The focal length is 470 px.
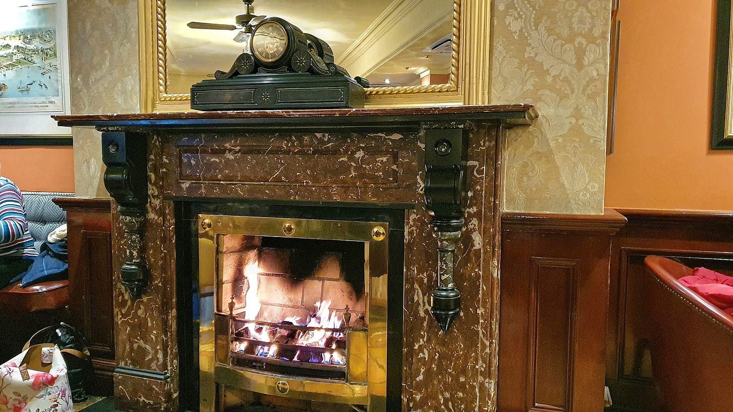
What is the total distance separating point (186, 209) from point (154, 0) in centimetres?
91

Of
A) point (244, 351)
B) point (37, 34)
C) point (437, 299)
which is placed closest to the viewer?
point (437, 299)

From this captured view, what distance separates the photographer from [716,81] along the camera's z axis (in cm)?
217

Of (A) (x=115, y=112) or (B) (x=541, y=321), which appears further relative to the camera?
(A) (x=115, y=112)

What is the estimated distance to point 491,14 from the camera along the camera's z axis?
1729 millimetres

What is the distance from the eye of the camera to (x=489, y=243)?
167 centimetres

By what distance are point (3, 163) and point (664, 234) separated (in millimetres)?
3849

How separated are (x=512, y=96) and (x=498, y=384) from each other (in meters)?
1.09

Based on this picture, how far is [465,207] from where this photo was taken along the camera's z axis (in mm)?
1673

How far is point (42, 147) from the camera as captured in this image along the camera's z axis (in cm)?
299

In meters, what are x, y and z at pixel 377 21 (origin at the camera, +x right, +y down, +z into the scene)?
(0.04, -0.72, 1.84)

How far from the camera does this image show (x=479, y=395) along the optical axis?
1732 millimetres

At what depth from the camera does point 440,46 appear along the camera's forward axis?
1773 millimetres

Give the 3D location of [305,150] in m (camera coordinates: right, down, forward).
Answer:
(-0.23, -0.21, 1.80)

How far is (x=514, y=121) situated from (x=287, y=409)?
1466mm

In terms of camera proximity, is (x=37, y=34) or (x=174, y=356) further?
(x=37, y=34)

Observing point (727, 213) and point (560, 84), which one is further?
point (727, 213)

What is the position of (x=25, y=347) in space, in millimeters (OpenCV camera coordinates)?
(-1588, 660, 2209)

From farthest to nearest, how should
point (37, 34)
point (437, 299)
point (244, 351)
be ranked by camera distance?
1. point (37, 34)
2. point (244, 351)
3. point (437, 299)

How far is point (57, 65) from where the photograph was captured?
9.62ft

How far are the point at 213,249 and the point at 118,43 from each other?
102 centimetres

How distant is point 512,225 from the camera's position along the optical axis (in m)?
1.76

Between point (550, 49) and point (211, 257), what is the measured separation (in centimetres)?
156
